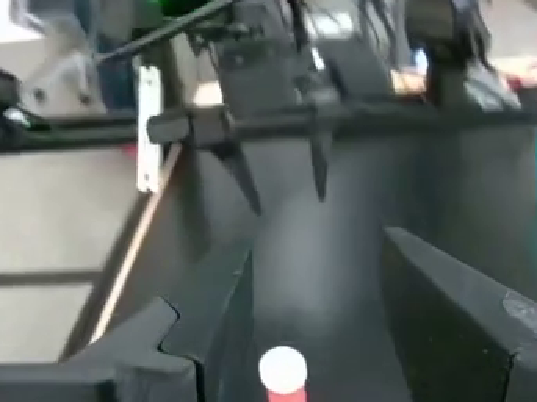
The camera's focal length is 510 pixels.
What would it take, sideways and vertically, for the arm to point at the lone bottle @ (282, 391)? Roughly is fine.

The end effector points straight at the lone bottle @ (282, 391) after shifting 1 centimetre left and 16 centimetres down.

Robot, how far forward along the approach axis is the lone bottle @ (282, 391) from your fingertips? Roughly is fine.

The forward distance from the fingertips along the gripper's pointing direction to the lone bottle @ (282, 391) is 13 centimetres.

